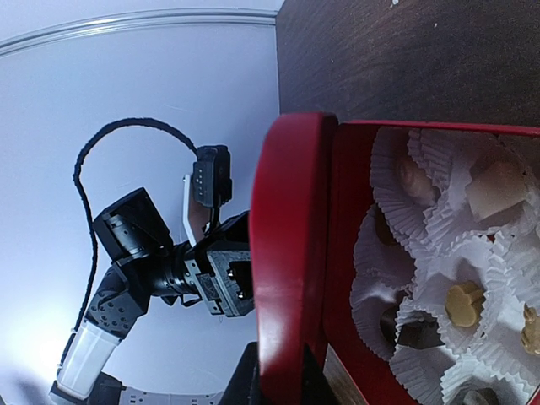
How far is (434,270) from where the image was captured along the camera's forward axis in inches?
6.18

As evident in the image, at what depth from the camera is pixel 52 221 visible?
1.612ft

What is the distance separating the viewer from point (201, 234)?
259 mm

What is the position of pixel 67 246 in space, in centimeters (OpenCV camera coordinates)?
(-44.9, 10.1, 50.6)

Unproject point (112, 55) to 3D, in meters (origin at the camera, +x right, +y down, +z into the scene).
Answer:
(-0.346, -0.311, 0.492)

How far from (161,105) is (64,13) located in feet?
1.042

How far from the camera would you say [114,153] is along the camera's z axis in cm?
51.7

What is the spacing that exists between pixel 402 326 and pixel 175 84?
566 millimetres

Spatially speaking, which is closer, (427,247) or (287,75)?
(427,247)

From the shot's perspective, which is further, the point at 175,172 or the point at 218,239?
the point at 175,172

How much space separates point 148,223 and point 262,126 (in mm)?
368

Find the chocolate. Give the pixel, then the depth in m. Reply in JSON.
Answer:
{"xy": [464, 305], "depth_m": 0.135}

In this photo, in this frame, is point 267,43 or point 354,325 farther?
point 267,43

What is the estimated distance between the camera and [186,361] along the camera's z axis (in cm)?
59.9

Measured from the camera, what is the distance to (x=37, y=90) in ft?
1.483

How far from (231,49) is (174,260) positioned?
471mm

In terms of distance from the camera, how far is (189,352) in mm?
600

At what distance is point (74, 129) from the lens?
1.601ft
